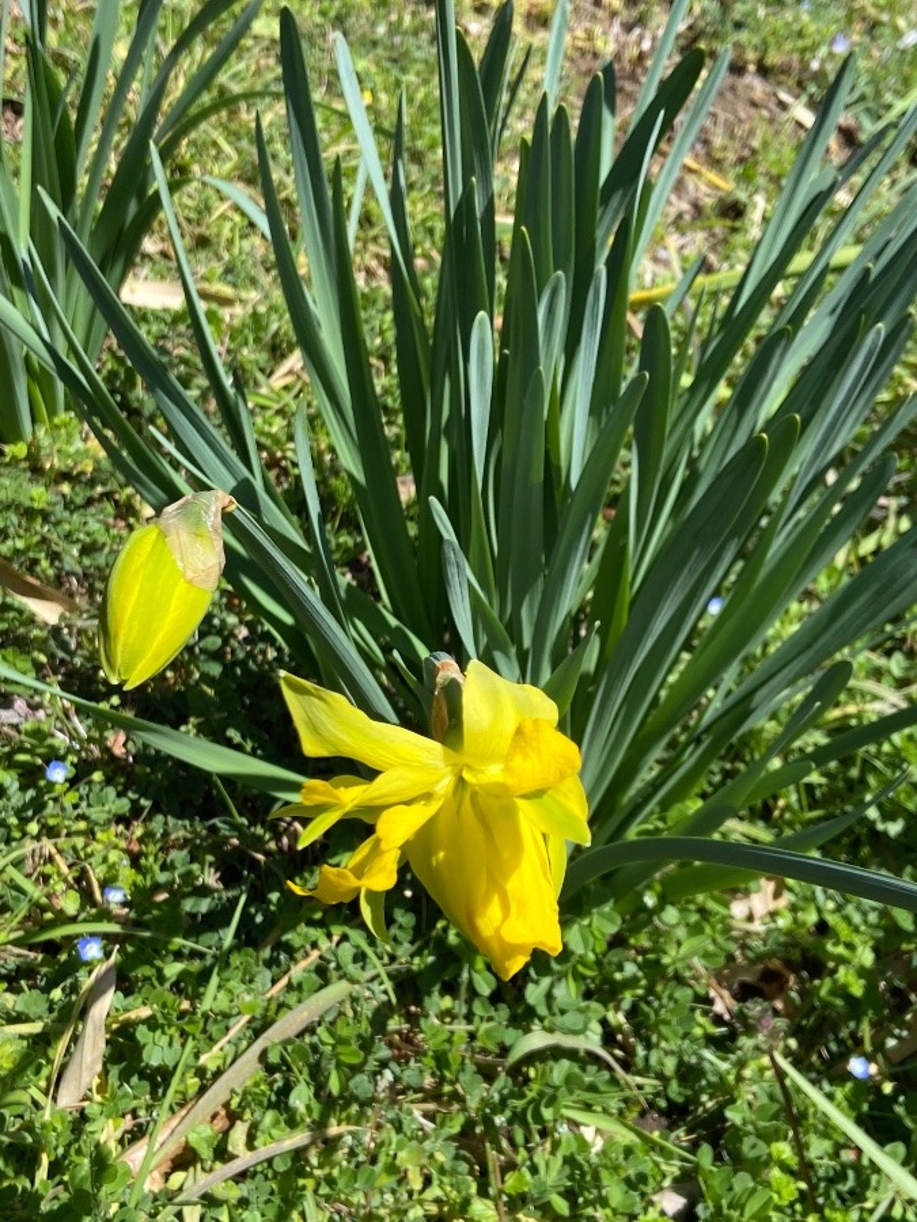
What does the second daffodil bud at (x=162, y=587) measure lengthwise?
~5 centimeters
Which object lies further away from the lens, the dry brown leaf at (x=88, y=1040) or the second daffodil bud at (x=162, y=587)?
The dry brown leaf
Jaw opening for the daffodil petal at (x=489, y=877)?
~3 centimeters
how long is the thing, the dry brown leaf at (x=88, y=1040)
~5 centimeters
Guess how far the daffodil petal at (x=489, y=877) is from the lens.
~39 centimeters
